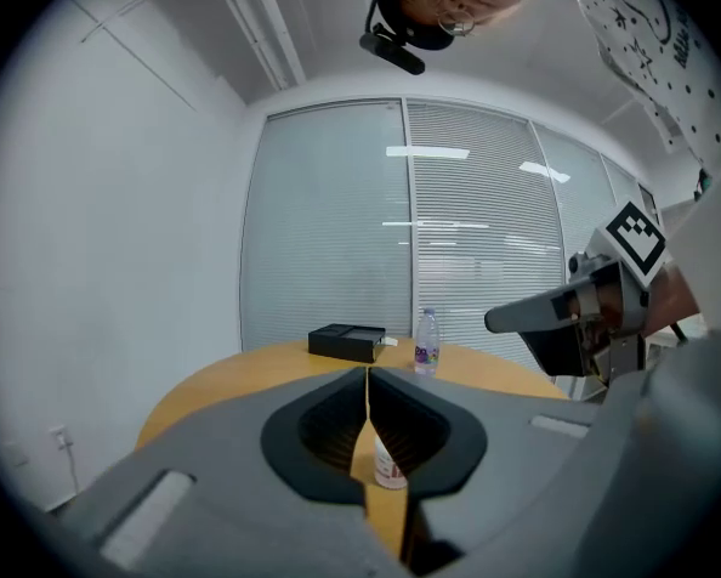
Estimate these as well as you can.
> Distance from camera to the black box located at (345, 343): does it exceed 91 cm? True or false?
False
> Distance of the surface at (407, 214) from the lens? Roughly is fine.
Roughly 96 cm
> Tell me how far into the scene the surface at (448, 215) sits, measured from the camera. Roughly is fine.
Roughly 94 cm
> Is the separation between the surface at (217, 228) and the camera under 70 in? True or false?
True
